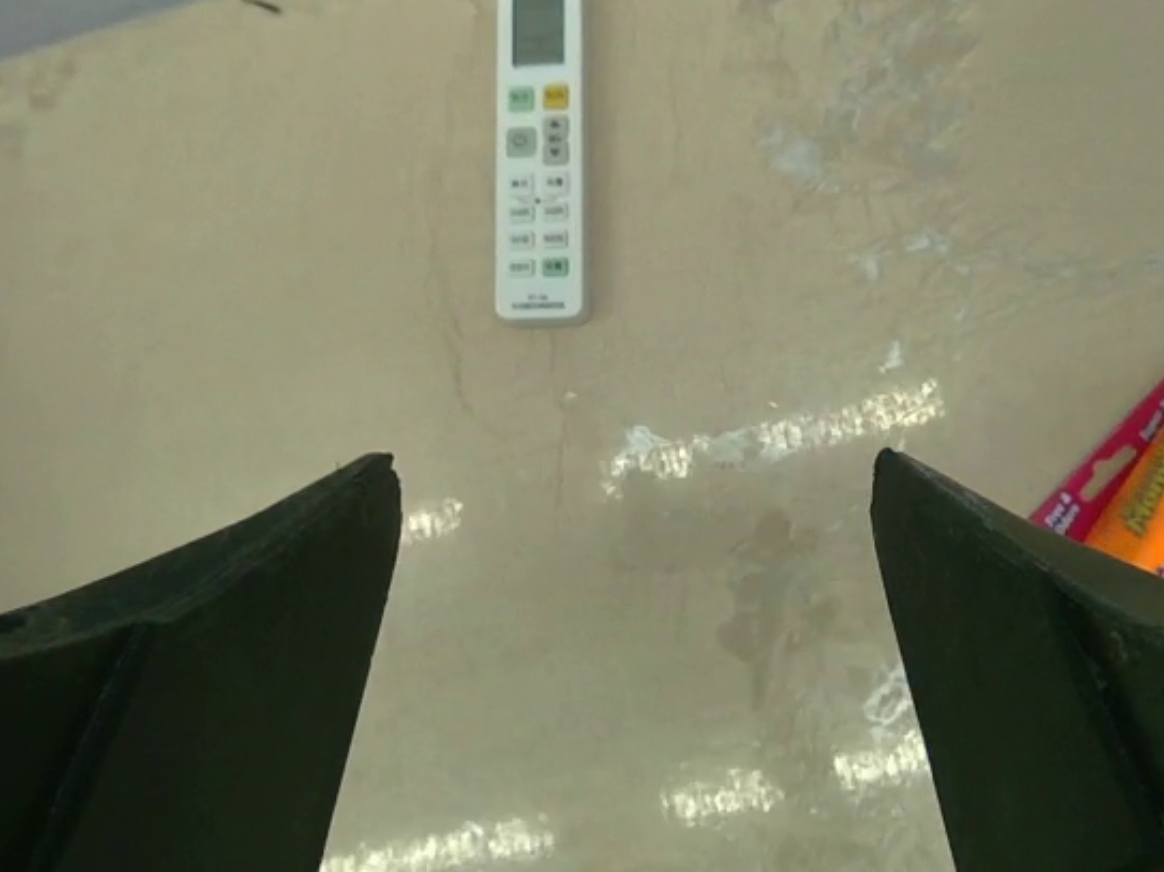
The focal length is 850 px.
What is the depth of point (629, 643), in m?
0.329
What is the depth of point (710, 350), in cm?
33.9
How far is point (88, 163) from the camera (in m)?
0.374
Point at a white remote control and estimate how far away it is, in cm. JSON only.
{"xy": [541, 91], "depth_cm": 33.7}
